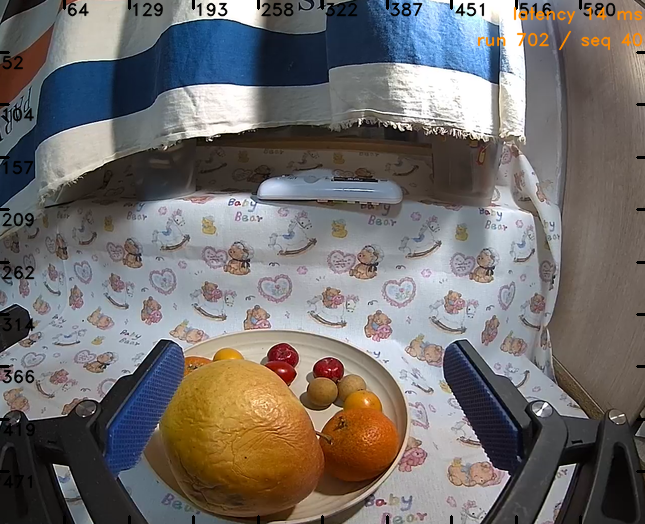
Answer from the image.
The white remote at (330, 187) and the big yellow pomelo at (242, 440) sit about 229 millimeters from each other.
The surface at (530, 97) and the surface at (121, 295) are 567 millimeters apart.
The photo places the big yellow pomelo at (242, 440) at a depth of 108 millimeters.
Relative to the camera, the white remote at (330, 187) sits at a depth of 284 millimeters.
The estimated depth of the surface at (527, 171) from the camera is 296 millimeters.
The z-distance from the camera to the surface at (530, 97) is 284 millimeters.
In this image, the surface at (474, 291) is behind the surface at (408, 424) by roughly 123 millimeters.
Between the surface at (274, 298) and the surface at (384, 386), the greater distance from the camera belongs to the surface at (274, 298).
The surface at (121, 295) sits 325 millimeters from the camera.
